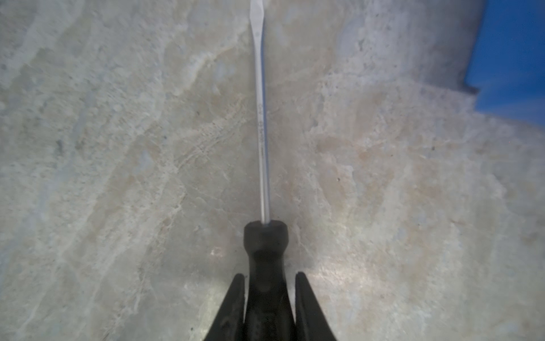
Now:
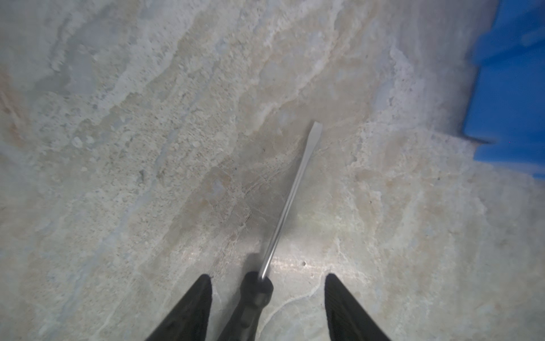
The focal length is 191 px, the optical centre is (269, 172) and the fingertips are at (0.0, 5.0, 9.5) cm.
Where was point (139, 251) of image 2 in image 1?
[62, 235]
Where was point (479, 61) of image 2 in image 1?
out of view
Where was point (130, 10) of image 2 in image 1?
out of view
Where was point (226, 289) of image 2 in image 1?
[162, 283]
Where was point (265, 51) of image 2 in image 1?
out of view
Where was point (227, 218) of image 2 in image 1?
[158, 198]
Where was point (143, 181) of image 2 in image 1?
[61, 153]
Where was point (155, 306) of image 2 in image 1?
[84, 300]
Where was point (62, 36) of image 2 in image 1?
out of view
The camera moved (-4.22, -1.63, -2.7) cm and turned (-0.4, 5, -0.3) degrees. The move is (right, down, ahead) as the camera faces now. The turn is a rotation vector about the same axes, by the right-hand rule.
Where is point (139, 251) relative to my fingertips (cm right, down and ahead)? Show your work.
Match in image 1: (62, 235)
Lens distortion: small
Corrected for the turn = (62, 235) rotated by (0.4, -5, 0.3) degrees = (22, 239)
Parallax in x = 22 - 139 = -117 px
Pixels from centre = 22 - 269 = -247 px
Depth = (focal length * move right - pixels from centre * move ahead) / parallax = (191 * (-4.22) - (-247) * (-2.7)) / (-117) = (-806.02 - 666.9) / (-117) = -1472.92 / (-117) = 12.6 cm
Right of the camera ≈ -8.6 cm
Down from the camera ≈ 4.9 cm
From the fingertips = (right, down, depth) - fingertips = (-8.6, 4.9, 12.6) - (0.0, 5.0, 9.5) = (-8.6, -0.1, 3.1) cm
Would the fingertips close on that exact spot? no
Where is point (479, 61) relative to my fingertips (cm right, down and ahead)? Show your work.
Match in image 1: out of view, so can't triangulate
Estimated depth ≈ 11.7 cm
Right of the camera ≈ 12.9 cm
Down from the camera ≈ -6.4 cm
From the fingertips = (right, down, depth) - fingertips = (12.9, -6.4, 11.7) - (0.0, 5.0, 9.5) = (12.9, -11.4, 2.2) cm
Would the fingertips close on that exact spot? no
